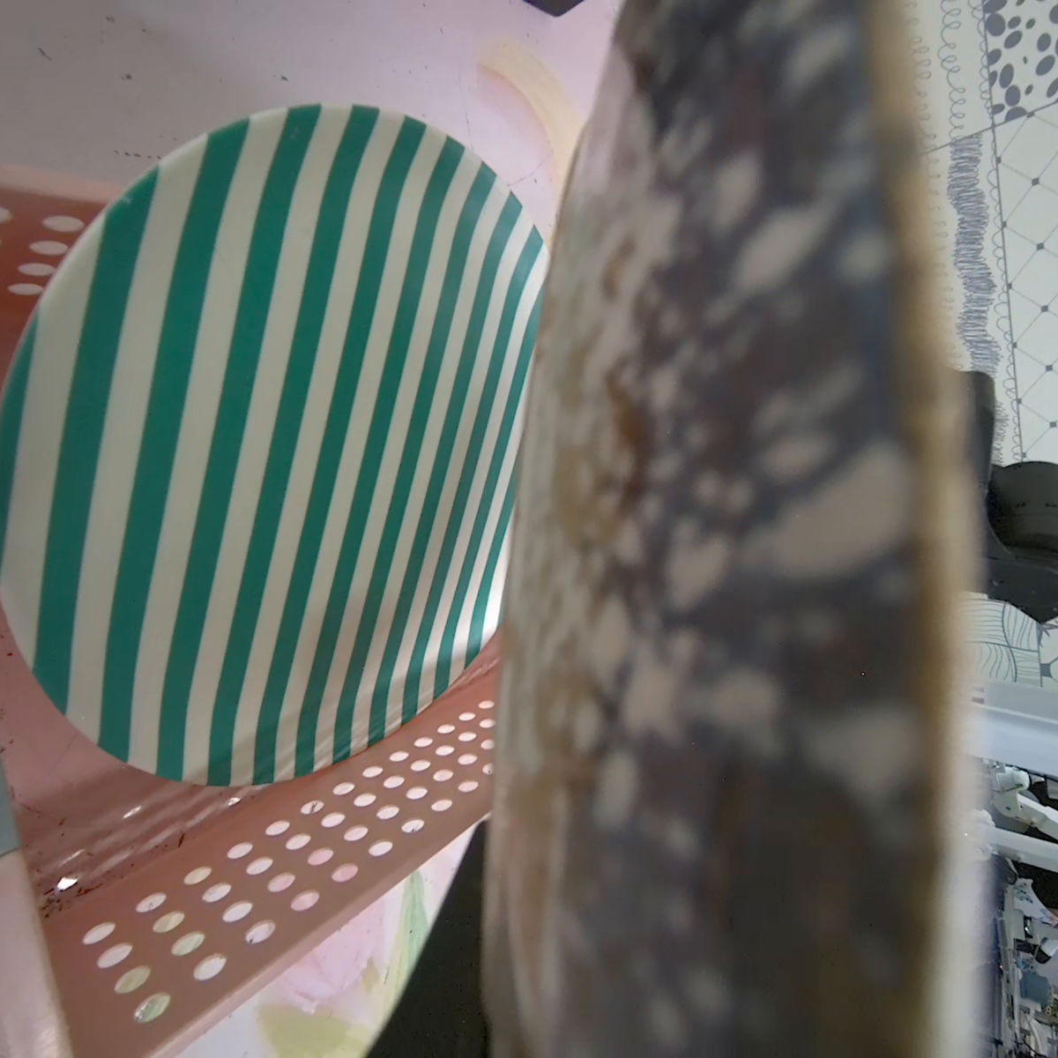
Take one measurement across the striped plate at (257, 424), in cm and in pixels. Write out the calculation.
Physical span: about 21.7 cm
Opposite edges: (212, 783), (302, 106)
Span in the image = sqrt((302 - 212)^2 + (783 - 106)^2) = 683 px
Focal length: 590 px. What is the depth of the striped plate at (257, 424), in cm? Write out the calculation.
Depth = focal length * physical span / span in the image = 590 * 21.7 / 683 = 18.7 cm
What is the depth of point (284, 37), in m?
0.275
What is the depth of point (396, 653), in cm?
28.8
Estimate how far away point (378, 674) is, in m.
0.282
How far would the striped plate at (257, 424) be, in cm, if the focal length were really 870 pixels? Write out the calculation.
Depth = focal length * physical span / span in the image = 870 * 21.7 / 683 = 27.6 cm
